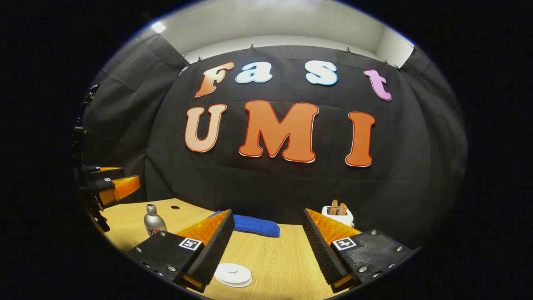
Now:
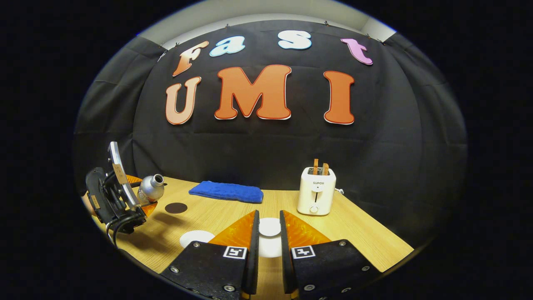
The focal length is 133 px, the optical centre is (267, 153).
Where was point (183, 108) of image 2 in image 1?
[205, 136]
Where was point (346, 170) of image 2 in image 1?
[360, 209]
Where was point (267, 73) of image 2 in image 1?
[296, 112]
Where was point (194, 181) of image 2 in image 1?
[209, 209]
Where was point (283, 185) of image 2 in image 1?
[299, 220]
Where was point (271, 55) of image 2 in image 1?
[298, 90]
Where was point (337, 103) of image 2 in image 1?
[358, 146]
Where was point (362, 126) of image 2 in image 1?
[378, 166]
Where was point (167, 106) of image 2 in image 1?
[187, 129]
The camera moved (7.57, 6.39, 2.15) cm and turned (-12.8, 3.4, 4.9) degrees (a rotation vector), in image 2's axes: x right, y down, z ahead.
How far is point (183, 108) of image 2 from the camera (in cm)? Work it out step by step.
Match in image 1: (205, 136)
Lens distortion: too large to triangulate
Depth ≈ 65.2 cm
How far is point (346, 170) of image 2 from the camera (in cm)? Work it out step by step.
Match in image 1: (360, 209)
Lens distortion: too large to triangulate
Depth ≈ 58.6 cm
